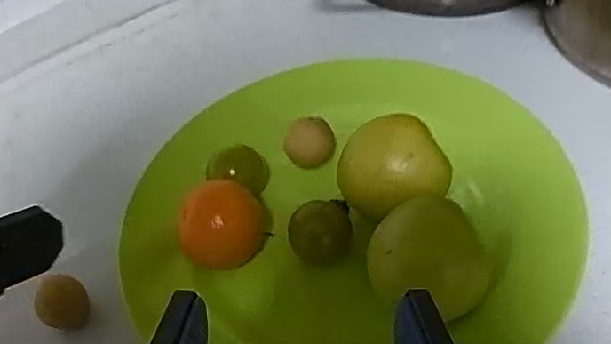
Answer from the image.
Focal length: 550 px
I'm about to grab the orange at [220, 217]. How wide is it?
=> 40 mm.
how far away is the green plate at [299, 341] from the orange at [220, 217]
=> 62 mm.
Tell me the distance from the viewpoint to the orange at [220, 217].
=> 232 mm.
